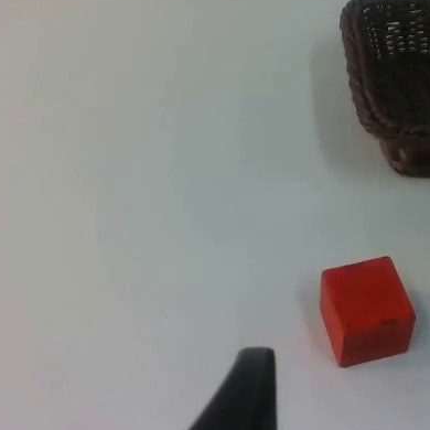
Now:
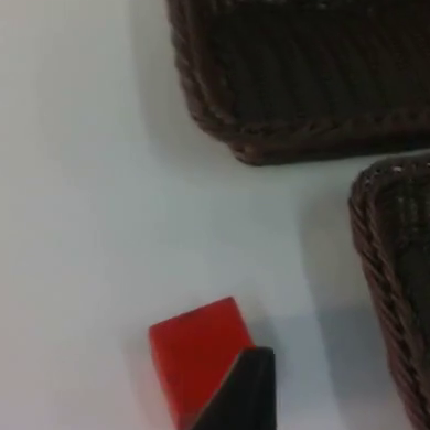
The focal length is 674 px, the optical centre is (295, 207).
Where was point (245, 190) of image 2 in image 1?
[398, 194]
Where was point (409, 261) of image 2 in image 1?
out of view
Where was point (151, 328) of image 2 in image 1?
[323, 272]
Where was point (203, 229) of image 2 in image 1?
[362, 221]
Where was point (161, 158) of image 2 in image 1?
[329, 167]
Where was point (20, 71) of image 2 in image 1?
[224, 101]
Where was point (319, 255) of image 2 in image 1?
out of view
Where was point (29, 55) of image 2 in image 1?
[231, 91]
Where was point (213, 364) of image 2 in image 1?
[371, 303]
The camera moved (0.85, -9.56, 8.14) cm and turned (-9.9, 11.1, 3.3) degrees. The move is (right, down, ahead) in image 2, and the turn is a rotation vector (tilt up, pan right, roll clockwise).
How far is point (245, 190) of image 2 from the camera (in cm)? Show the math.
In image 1: (398, 194)
Lens distortion: small
Corrected for the turn = (398, 194) rotated by (9.9, -11.1, -3.3) degrees = (263, 74)
Shift in y = 74 - 190 = -116 px
Pixels from centre = 74 - 207 = -133 px
Depth = (focal length × move down - pixels from centre × move ahead) / shift = (674 × (-9.56) - (-133) × 8.14) / (-116) = (-6443.44 - (-1082.62)) / (-116) = -5360.82 / (-116) = 46.2 cm
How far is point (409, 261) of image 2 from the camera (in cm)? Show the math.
In image 1: out of view, so can't triangulate
Depth ≈ 43.5 cm
